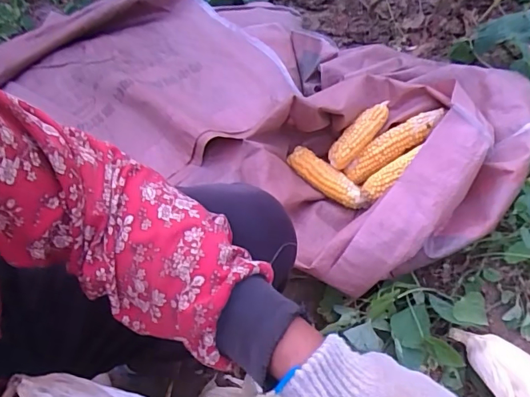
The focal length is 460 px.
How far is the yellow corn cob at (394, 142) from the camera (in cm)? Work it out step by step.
Edge pixels: (346, 175), (443, 109)
Real span ≈ 19.9 cm
Span in pixels = √((443 − 346)² + (175 − 109)²) = 117 px
Distance from the camera = focal length × real span / span in pixels = 460 × 19.9 / 117 = 78.2 cm
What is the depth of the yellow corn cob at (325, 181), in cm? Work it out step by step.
Edge pixels: (291, 153), (363, 205)
Real span ≈ 15.1 cm
Span in pixels = √((363 − 291)² + (205 − 153)²) = 89 px
Distance from the camera = focal length × real span / span in pixels = 460 × 15.1 / 89 = 78.0 cm
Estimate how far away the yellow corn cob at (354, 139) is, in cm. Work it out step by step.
Edge pixels: (389, 101), (329, 163)
Real span ≈ 14.7 cm
Span in pixels = √((389 − 329)² + (163 − 101)²) = 86 px
Distance from the camera = focal length × real span / span in pixels = 460 × 14.7 / 86 = 78.6 cm
